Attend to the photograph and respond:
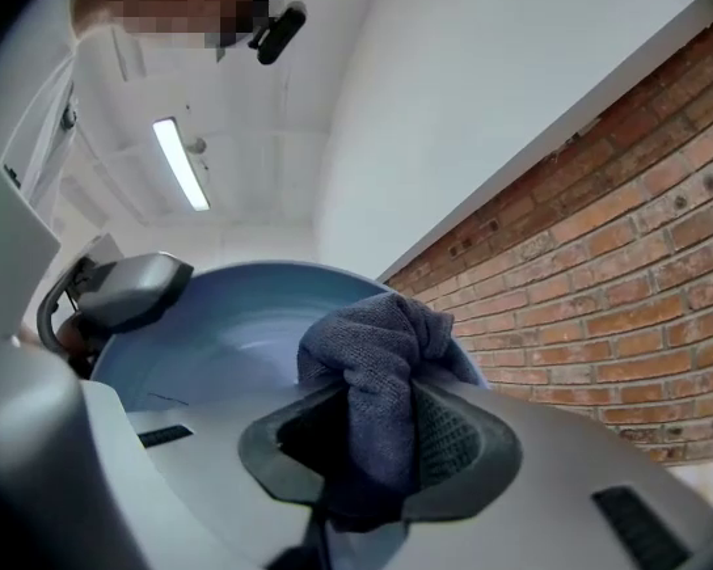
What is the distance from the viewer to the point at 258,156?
6.353ft

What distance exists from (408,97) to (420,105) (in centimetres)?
11.3

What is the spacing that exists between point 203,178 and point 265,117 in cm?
117.0

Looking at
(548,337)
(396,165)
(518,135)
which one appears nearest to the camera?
(518,135)

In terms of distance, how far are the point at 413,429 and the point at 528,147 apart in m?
0.54

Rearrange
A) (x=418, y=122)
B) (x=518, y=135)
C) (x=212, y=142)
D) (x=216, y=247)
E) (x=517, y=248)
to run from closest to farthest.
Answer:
(x=518, y=135), (x=517, y=248), (x=418, y=122), (x=212, y=142), (x=216, y=247)

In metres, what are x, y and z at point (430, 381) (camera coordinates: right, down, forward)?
(0.035, 0.048, 0.087)

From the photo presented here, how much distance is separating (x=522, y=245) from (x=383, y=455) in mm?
632

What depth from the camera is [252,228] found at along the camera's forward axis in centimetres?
313.9

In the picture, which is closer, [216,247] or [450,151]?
[450,151]

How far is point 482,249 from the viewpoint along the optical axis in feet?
1.95

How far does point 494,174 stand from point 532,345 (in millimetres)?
500

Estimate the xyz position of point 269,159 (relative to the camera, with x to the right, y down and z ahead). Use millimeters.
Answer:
(-1061, -1459, 2009)

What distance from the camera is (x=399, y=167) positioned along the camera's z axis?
2.467ft

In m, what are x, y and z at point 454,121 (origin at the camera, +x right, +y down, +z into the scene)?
(0.278, -0.485, 0.430)

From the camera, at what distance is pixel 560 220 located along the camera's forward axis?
335 millimetres

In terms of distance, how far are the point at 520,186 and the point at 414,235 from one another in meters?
0.41

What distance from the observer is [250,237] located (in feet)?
10.12

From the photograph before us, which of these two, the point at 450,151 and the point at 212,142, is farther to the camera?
the point at 212,142

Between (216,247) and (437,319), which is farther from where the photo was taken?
(216,247)

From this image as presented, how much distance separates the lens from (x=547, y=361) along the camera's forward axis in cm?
40.0

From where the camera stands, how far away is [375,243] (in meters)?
1.10

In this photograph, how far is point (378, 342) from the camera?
92 mm
